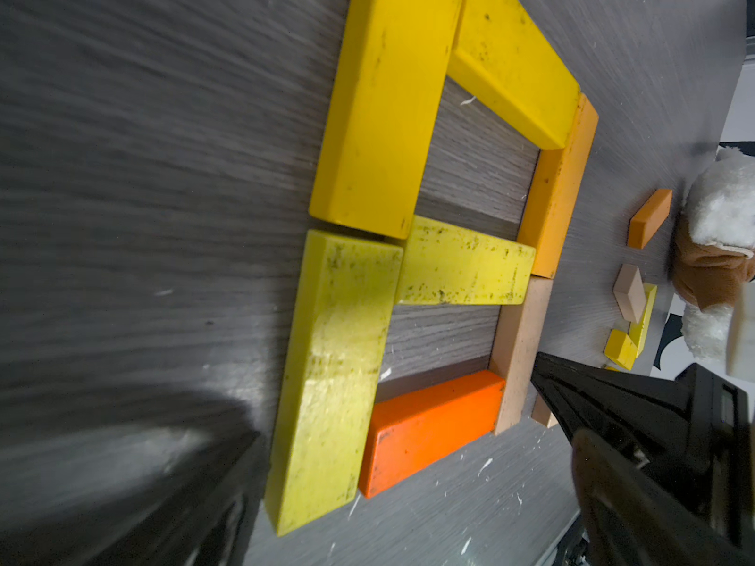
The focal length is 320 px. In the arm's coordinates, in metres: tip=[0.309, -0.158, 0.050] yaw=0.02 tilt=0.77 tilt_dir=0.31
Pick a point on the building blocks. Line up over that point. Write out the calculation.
Building blocks: at (337, 353)
Going straight down, the gripper lands at: (367, 413)
Error right in the image ≈ -0.010 m
Error up in the image ≈ 0.026 m
Image right, in the arm's axes = (cos(yaw), sin(yaw)) = (cos(0.02), sin(0.02)) = (1.000, 0.020)
Image up, in the arm's axes = (-sin(yaw), cos(yaw)) = (-0.020, 1.000)
Move = error right × image right + error up × image up = -0.010 × (1.000, 0.020) + 0.026 × (-0.020, 1.000) = (-0.011, 0.026) m
New position = tip + move = (0.309, -0.158) + (-0.011, 0.026) = (0.298, -0.132) m
Length of the move = √((-0.011)² + 0.026²) = 0.028 m
Lined up to begin with (within 0.02 m)? 0.028 ≥ 0.02, so no
